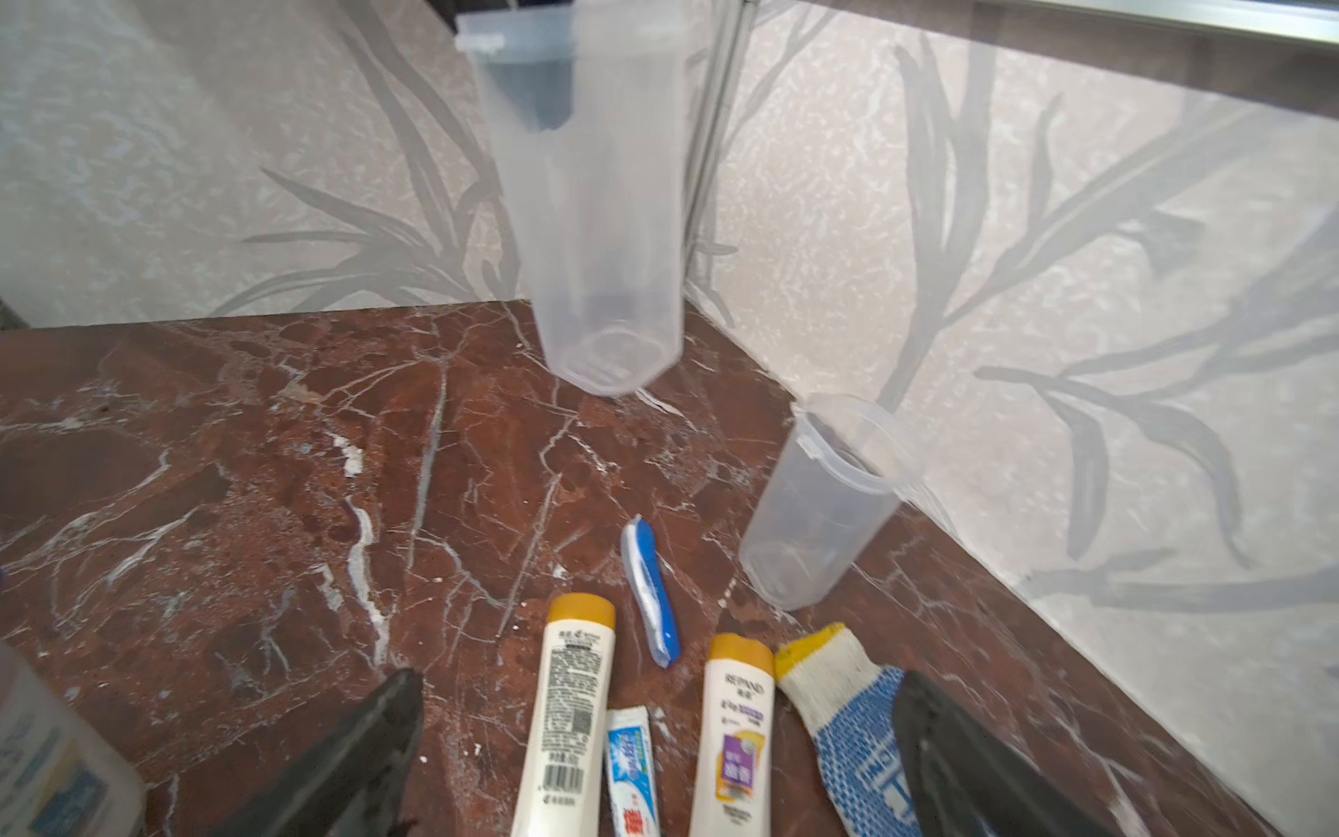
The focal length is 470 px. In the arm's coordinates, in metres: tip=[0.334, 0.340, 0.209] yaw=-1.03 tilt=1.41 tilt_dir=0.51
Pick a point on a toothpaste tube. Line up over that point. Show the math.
Toothpaste tube: at (630, 765)
Spot straight below the gripper: below the image
Gap right in the image ~ 0.025 m
Gap up in the image ~ 0.056 m
Image right, in the arm's axes = (cos(yaw), sin(yaw)) = (cos(-1.03), sin(-1.03)) = (0.515, -0.857)
Image up, in the arm's axes = (-sin(yaw), cos(yaw)) = (0.857, 0.515)
Move = gap right * image right + gap up * image up = 0.025 * (0.515, -0.857) + 0.056 * (0.857, 0.515) = (0.061, 0.007) m
New position = tip + move = (0.334, 0.340) + (0.061, 0.007) = (0.395, 0.347) m
Distance to move = sqrt(0.061**2 + 0.007**2) = 0.061 m
Lined up before moving (within 0.02 m)? 0.061 >= 0.02, so no
